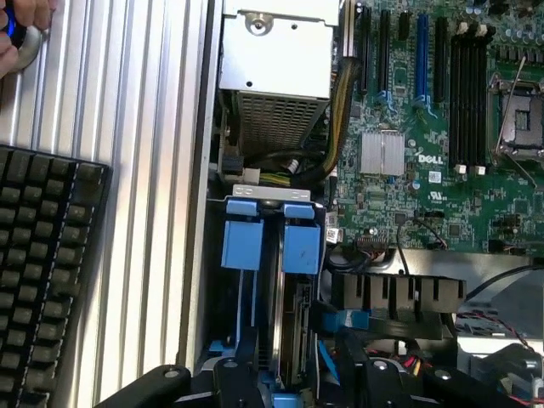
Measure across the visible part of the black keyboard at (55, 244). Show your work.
Real span: about 20.7 cm
Edge pixels: (55, 156), (55, 388)
Span in pixels = 388 - 156 = 232 px
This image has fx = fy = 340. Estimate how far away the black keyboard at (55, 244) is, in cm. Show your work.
Distance from the camera = focal length * real span / span in pixels = 340 * 20.7 / 232 = 30.3 cm
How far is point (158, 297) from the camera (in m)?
0.334
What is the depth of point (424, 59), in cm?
33.6
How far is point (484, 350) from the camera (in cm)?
24.8
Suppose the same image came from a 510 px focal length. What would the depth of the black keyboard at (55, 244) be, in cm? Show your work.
Distance from the camera = focal length * real span / span in pixels = 510 * 20.7 / 232 = 45.5 cm
